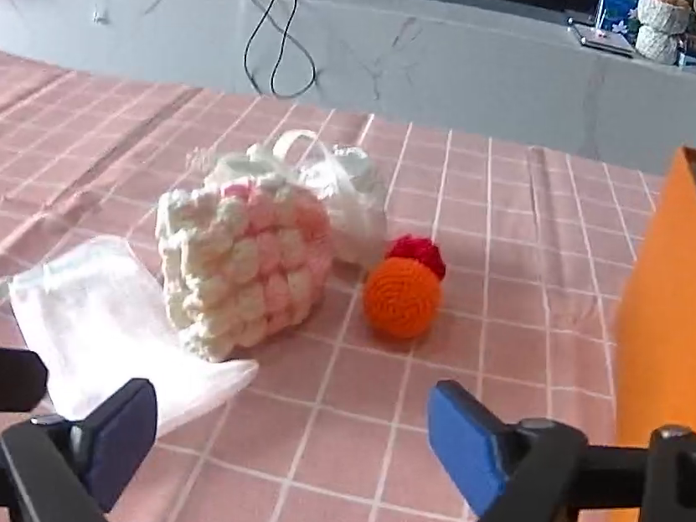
Where should a text box go to avoid covering the white pouch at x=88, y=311, right or left?
right
Someone behind the camera is looking at the white pouch. Which way should they turn their head to see the orange crochet ball, left or right?
right
